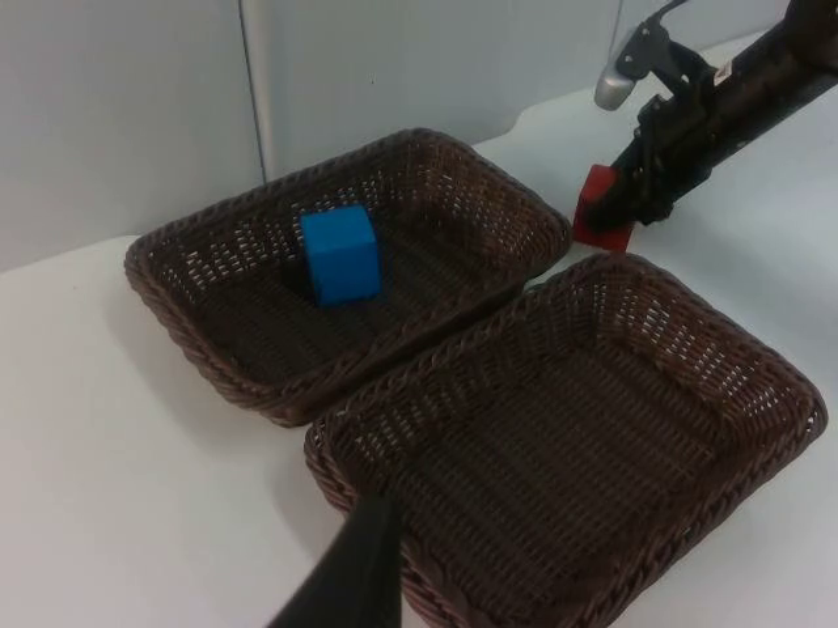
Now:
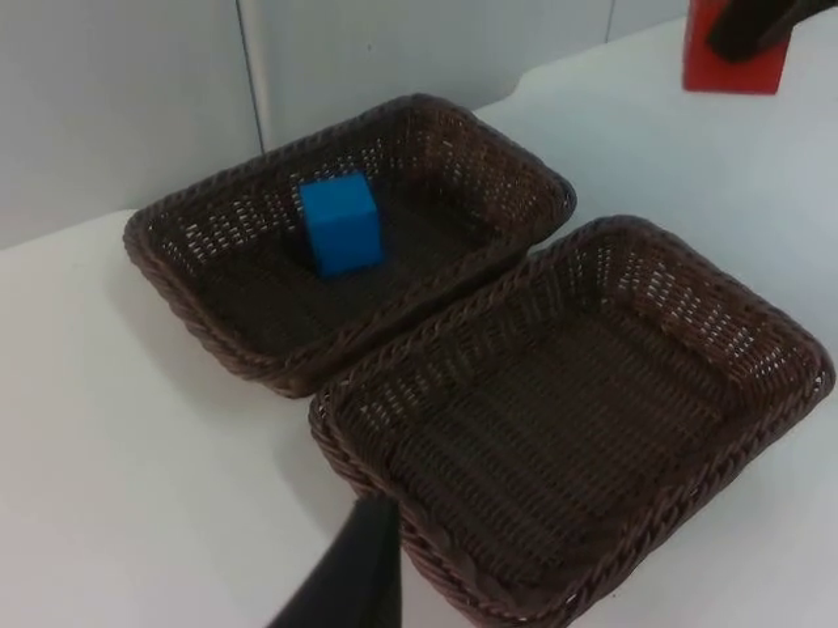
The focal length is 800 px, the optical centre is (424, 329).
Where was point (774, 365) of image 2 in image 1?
[767, 405]
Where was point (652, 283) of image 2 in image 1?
[647, 319]
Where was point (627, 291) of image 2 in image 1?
[622, 326]
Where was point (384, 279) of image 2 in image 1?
[382, 310]
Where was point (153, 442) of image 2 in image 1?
[147, 469]
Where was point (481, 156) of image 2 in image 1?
[480, 190]
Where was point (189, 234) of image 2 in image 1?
[189, 262]
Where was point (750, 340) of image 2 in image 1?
[744, 379]
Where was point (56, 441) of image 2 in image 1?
[50, 466]
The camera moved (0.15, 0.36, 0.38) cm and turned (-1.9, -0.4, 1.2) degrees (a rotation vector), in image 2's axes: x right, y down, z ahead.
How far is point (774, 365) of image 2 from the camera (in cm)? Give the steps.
Same point in image 1: (767, 405)
Lens distortion: small
With the camera's turn undone = (767, 405) rotated by (1.9, 0.4, -1.2) degrees = (774, 371)
Parallax in y = 371 - 365 = 6 px, too small to triangulate
Estimated depth ≈ 52.4 cm
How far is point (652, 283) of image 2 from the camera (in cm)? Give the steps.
Same point in image 1: (647, 319)
Lens distortion: small
With the camera's turn undone = (647, 319) rotated by (1.9, 0.4, -1.2) degrees = (653, 288)
Parallax in y = 288 - 283 = 5 px, too small to triangulate
Estimated depth ≈ 57.7 cm
